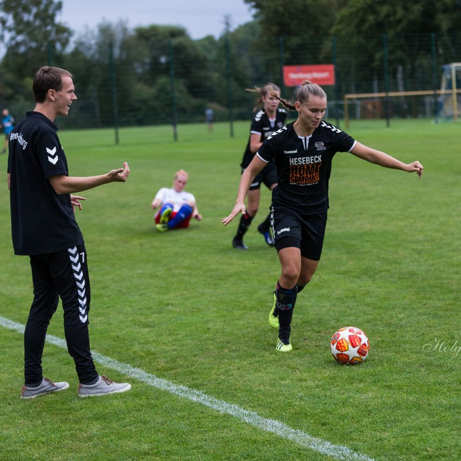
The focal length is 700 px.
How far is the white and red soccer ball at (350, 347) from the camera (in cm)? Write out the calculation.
Endpoints: (330, 345), (369, 345)
Physical size ≈ 28.9 cm
Apparent size = 369 − 330 = 39 px
Distance from the camera = focal length × physical size / apparent size = 700 × 28.9 / 39 = 518.7 cm
